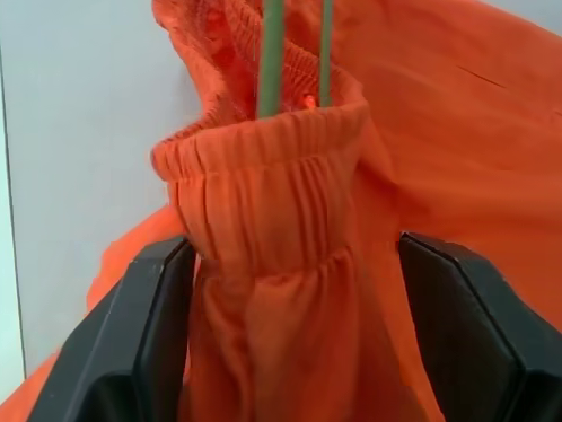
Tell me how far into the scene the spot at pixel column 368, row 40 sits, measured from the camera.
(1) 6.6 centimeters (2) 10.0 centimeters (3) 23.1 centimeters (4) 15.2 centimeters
(3)
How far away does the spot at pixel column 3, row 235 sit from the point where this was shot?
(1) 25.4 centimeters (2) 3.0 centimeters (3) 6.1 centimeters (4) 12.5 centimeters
(1)
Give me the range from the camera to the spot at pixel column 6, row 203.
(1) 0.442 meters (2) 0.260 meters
(2)
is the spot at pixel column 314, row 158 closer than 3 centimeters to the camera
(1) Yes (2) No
(2)
